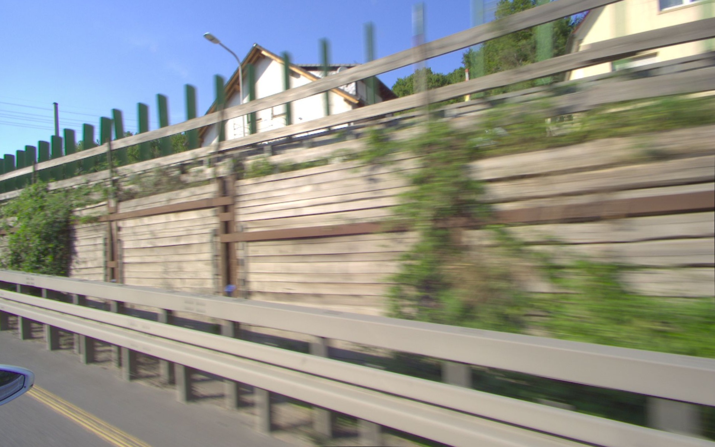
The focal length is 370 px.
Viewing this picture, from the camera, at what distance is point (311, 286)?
4.00 m

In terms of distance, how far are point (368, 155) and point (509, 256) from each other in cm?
165

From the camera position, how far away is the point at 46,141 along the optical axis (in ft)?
28.6

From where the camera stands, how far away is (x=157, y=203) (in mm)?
5592

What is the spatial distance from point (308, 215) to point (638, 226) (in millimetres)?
2905

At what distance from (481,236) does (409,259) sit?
0.63 meters

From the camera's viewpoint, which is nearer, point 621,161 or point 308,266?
point 621,161

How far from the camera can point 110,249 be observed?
6.33 meters

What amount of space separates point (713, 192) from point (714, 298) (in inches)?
25.1

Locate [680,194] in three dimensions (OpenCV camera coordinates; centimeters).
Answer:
(212, -23, 240)

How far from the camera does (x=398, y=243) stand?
3.48 meters

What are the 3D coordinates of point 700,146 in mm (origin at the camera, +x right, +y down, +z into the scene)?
(2232, -521, 2380)

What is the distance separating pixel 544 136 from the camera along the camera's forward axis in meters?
2.84

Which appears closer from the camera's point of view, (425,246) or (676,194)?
(676,194)

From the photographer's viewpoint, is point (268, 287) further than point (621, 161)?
Yes

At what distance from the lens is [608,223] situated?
263cm

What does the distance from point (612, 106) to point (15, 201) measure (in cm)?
1187

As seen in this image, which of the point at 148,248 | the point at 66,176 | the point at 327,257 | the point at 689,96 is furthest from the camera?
the point at 66,176

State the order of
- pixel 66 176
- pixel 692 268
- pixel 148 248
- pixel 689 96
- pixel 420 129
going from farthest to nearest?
pixel 66 176, pixel 148 248, pixel 420 129, pixel 689 96, pixel 692 268

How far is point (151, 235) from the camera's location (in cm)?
564

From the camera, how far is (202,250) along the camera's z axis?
5.00 metres

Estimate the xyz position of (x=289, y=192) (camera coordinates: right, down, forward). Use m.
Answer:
(-0.77, -0.42, 4.17)

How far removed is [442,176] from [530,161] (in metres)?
0.70
